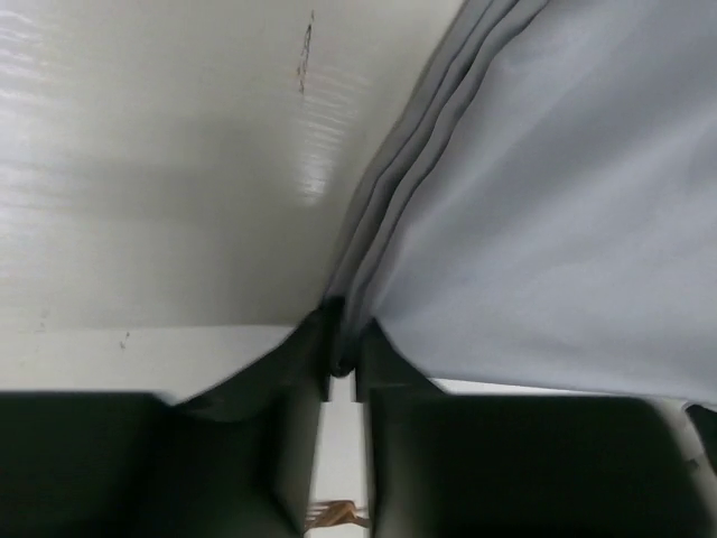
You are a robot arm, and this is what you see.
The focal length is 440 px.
Q: Is distance camera to the point at (469, 189) smaller than 10 inches?
A: No B: Yes
A: B
Q: Is distance camera to the point at (259, 511) smaller than 6 inches?
A: Yes B: No
A: A
Q: Is distance camera to the point at (397, 228) smaller than 2.1 inches?
A: No B: Yes
A: A
Q: Is distance camera to the point at (472, 253) smaller than 3 inches?
A: No B: Yes
A: A
